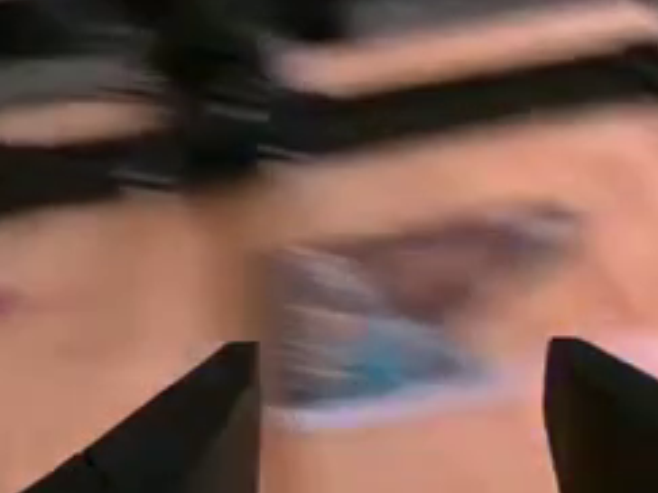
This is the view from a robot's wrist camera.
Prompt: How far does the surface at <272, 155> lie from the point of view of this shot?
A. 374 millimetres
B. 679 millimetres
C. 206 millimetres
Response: B

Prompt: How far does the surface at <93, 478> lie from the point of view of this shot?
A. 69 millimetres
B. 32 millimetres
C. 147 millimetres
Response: A

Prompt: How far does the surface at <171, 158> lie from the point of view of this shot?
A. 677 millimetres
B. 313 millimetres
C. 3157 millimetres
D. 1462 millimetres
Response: A

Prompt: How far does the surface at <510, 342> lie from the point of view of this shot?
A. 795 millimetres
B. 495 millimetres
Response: B

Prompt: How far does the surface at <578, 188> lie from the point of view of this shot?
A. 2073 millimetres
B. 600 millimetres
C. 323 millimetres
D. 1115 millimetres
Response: B

